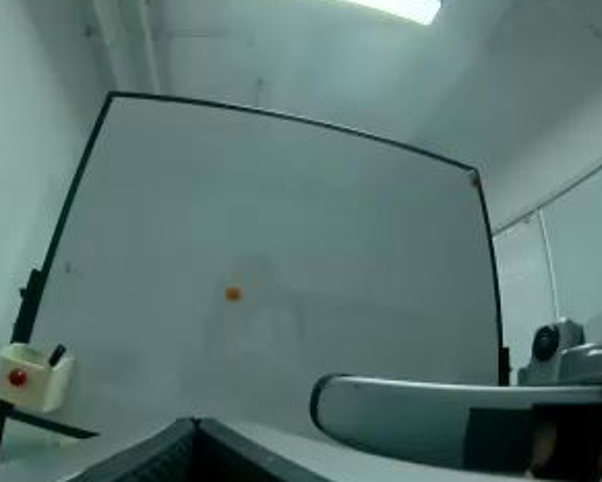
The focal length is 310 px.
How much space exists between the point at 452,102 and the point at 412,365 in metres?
2.79

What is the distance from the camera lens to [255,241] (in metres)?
0.74

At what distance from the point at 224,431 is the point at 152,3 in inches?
110.27

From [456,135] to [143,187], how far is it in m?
3.28

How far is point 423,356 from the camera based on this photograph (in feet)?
2.61

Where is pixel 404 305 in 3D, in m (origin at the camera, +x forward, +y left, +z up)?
(0.826, -0.270, -0.159)

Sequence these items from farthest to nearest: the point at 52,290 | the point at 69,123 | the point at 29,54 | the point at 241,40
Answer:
1. the point at 241,40
2. the point at 69,123
3. the point at 29,54
4. the point at 52,290

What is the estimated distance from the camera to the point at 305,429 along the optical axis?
24.76 inches

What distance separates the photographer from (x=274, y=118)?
899mm

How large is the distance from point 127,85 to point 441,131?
2953 mm

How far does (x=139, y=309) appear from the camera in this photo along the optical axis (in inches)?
23.23

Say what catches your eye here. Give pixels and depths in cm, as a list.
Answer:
- dark whiteboard marker [56,356]: 40.5 cm

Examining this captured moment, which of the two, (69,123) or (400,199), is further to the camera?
(69,123)

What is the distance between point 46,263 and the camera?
1.781 feet

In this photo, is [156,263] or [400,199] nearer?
[156,263]

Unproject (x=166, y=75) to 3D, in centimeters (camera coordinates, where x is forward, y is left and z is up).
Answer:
(249.7, 111.1, 154.1)

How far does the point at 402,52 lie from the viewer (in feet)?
7.97

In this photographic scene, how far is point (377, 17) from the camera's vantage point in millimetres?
2181
